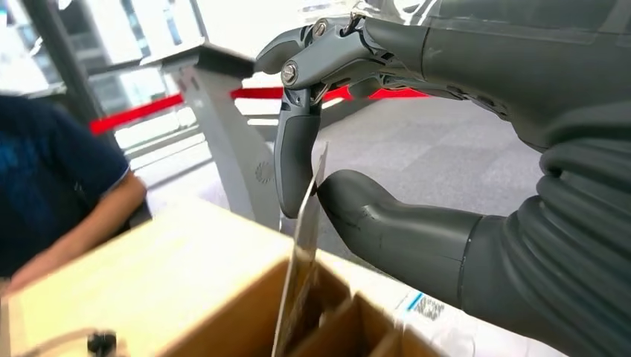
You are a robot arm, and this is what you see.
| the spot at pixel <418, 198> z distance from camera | 7 feet |
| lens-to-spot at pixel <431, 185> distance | 7 feet |
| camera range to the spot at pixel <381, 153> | 10 feet |
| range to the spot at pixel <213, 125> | 4 feet |
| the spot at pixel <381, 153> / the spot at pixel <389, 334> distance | 9 feet |
